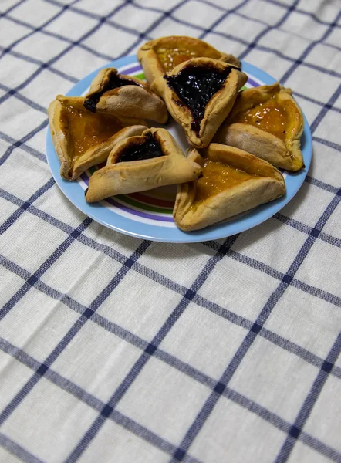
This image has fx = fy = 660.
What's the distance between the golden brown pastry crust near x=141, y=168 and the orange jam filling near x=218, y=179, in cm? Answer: 6.3 cm.
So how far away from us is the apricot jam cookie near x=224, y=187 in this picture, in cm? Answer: 50.9 cm.
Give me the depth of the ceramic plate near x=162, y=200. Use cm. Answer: 53.0 cm.
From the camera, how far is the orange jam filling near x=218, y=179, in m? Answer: 0.516 m.
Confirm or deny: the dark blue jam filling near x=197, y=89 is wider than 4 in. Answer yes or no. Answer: No.
